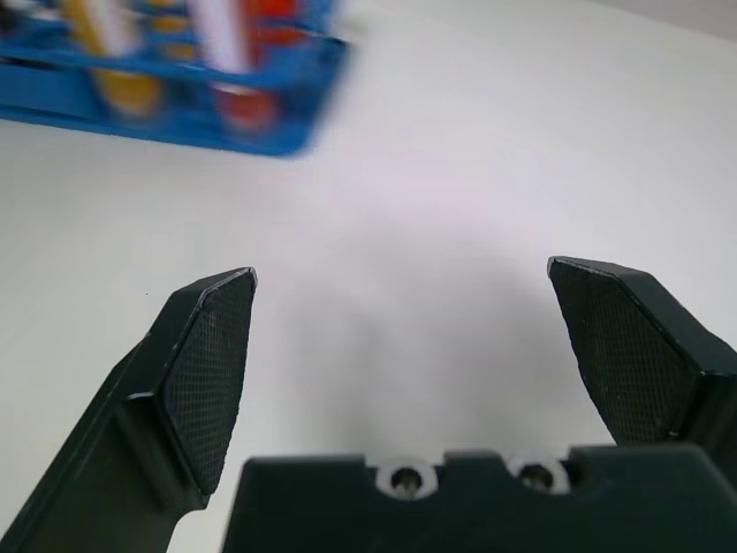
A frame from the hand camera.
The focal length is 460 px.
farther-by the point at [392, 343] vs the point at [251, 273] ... 2.9 inches
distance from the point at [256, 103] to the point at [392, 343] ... 5.7 inches
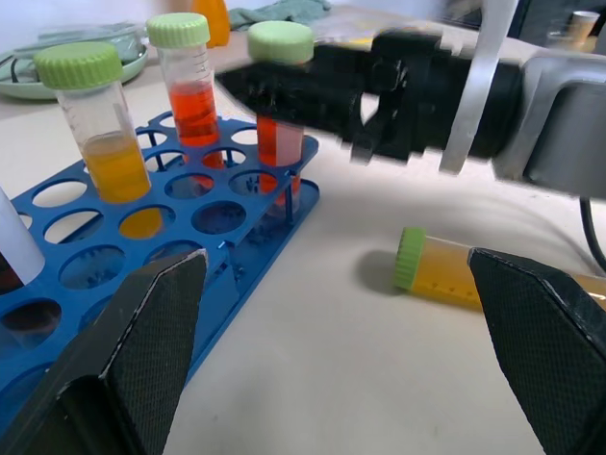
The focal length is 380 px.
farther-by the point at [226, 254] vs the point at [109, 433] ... 4.5 inches
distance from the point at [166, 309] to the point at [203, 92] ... 7.6 inches
